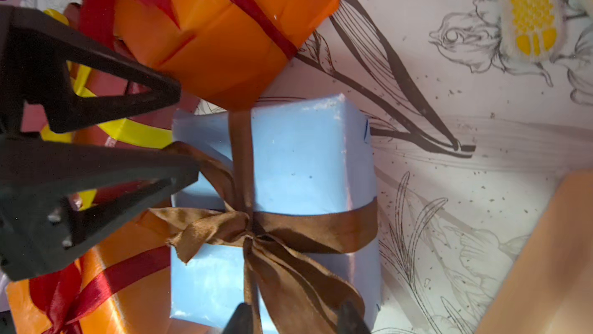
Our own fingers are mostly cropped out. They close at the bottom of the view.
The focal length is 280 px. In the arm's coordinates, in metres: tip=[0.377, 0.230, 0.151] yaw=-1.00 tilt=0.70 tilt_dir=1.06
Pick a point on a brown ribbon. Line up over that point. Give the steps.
Brown ribbon: pixel (302, 292)
Going straight down, the gripper lands at: (330, 282)
Gap right in the picture ≈ -0.014 m
Gap up in the picture ≈ -0.005 m
Picture right, in the arm's axes = (cos(yaw), sin(yaw)) = (cos(-1.00), sin(-1.00)) = (0.540, -0.841)
Picture up, in the arm's axes = (-sin(yaw), cos(yaw)) = (0.841, 0.540)
Move = gap right * picture right + gap up * picture up = -0.014 * (0.540, -0.841) + (-0.005) * (0.841, 0.540) = (-0.012, 0.009) m
Goal = tip + move = (0.377, 0.230) + (-0.012, 0.009) = (0.365, 0.239) m
Distance to move = sqrt((-0.012)^2 + 0.009^2) = 0.015 m
Lined up before the move (within 0.02 m)? 0.015 < 0.02, so yes
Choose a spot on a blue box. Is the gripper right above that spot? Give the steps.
Blue box: pixel (313, 152)
Going straight down, the gripper lands at: (330, 282)
Gap right in the picture ≈ -0.012 m
Gap up in the picture ≈ 0.062 m
Picture right, in the arm's axes = (cos(yaw), sin(yaw)) = (cos(-1.00), sin(-1.00)) = (0.540, -0.841)
Picture up, in the arm's axes = (-sin(yaw), cos(yaw)) = (0.841, 0.540)
Move = gap right * picture right + gap up * picture up = -0.012 * (0.540, -0.841) + 0.062 * (0.841, 0.540) = (0.046, 0.044) m
Goal = tip + move = (0.377, 0.230) + (0.046, 0.044) = (0.423, 0.274) m
Distance to move = sqrt(0.046^2 + 0.044^2) = 0.064 m
Lined up (within 0.02 m)? 0.064 >= 0.02, so no
